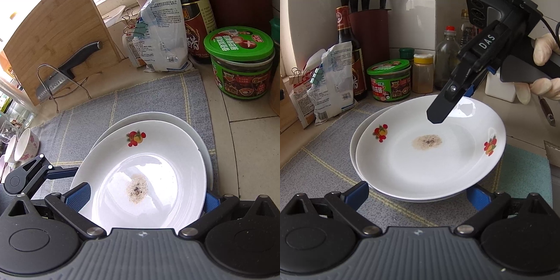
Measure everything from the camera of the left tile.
Operator: Compute the depth of the tiled bench at (254,150) in camera coordinates. Answer in inches. Just the number.
Robot: 6
Operator: Find the depth of the green-lidded jar at (241,64). Answer in inches. Just the number.
Robot: 6
Operator: How far is the grey mat at (140,103) located from the tiled bench at (254,150)? Answer in inches. Just the number.
Robot: 8
Operator: Which is nearer in depth, the spot at pixel (39,58) or the dark bottle at (200,30)?
Robot: dark bottle at (200,30)
Operator: What's the camera's distance to the grey mat at (140,103)? Answer in inches. Just the number.
Robot: 11
Operator: Which is at less depth: the spot at pixel (258,86) or the clipped bag at (161,43)?
Robot: spot at pixel (258,86)
Operator: In three-dimensional space, how far apart are the dark bottle at (200,30) and the clipped bag at (161,43)? Answer in inches. Just the number.
Robot: 3
